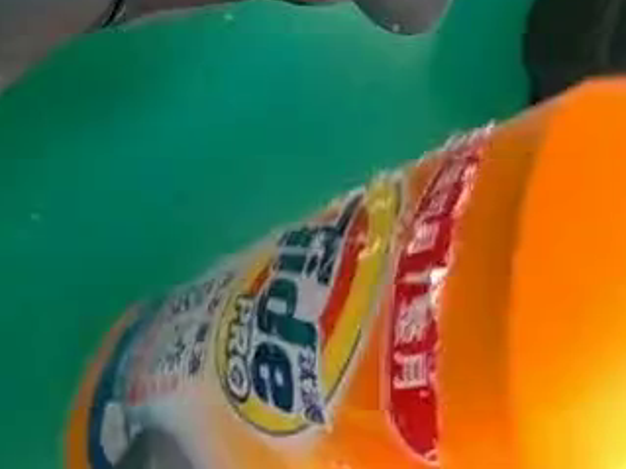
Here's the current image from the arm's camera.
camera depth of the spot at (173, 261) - 41 cm.
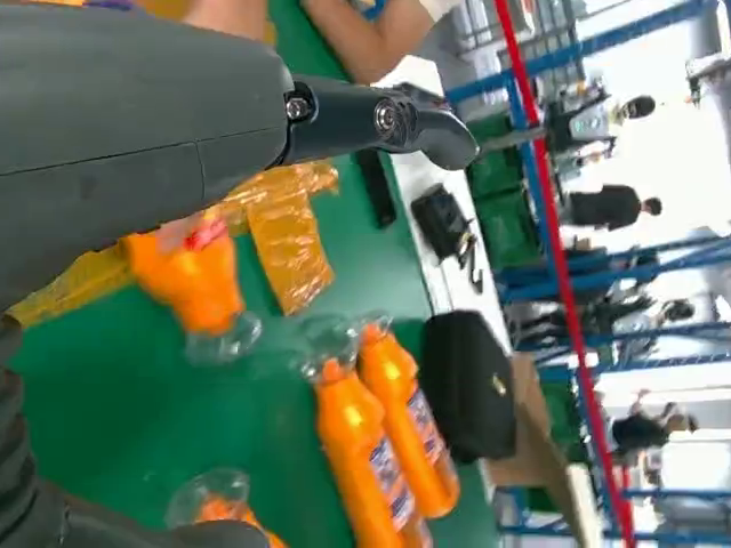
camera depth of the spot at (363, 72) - 88 cm.
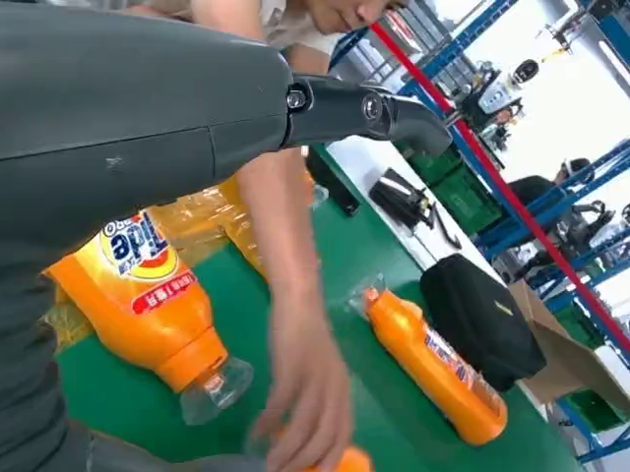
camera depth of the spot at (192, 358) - 33 cm.
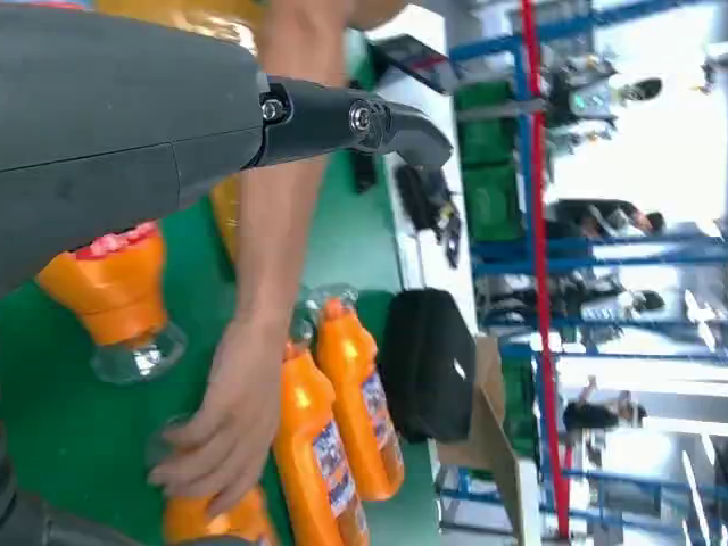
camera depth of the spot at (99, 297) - 29 cm.
